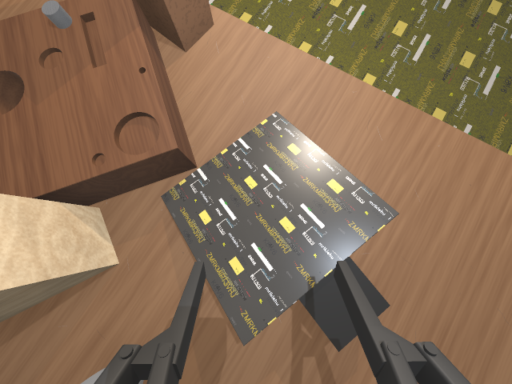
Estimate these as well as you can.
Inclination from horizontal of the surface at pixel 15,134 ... 0°
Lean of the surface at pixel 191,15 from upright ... 0°
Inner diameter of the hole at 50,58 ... 2.6 cm
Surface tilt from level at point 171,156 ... 90°
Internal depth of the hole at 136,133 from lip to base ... 0.8 cm
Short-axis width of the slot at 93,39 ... 1.5 cm
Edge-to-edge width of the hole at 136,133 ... 4.5 cm
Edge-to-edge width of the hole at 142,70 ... 0.7 cm
